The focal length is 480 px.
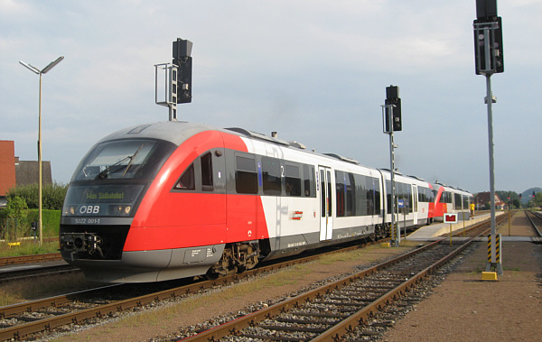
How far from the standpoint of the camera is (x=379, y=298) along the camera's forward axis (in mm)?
9141

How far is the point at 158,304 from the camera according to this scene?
29.6 ft

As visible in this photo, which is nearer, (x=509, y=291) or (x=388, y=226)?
(x=509, y=291)

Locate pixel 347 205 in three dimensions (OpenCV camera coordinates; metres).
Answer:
(2.86, 1.29, 18.16)

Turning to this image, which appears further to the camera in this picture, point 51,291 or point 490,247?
point 490,247

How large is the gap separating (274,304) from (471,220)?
46.4m

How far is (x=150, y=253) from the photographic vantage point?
28.6 ft

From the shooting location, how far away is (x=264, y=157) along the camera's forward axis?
40.3 feet

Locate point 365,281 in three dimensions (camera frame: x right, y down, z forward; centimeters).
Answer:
(229, 270, 1176)

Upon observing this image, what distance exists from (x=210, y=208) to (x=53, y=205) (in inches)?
1265

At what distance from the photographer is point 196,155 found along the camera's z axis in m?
9.77

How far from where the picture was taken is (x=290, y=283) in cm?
1128

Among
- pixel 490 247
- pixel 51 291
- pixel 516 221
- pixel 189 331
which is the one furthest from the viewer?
pixel 516 221

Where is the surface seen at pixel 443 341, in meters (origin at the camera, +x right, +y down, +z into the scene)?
(2.33, 2.31, 6.55)

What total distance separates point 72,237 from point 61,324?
6.60 feet

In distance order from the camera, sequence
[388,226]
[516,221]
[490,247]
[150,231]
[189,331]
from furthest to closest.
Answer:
[516,221] → [388,226] → [490,247] → [150,231] → [189,331]

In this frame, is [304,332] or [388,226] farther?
[388,226]

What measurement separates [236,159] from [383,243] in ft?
41.9

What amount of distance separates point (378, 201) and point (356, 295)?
13419mm

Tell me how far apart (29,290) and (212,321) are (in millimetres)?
4984

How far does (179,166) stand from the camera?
934 cm

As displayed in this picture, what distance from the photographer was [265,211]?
12047 millimetres

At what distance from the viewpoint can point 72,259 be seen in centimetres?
902
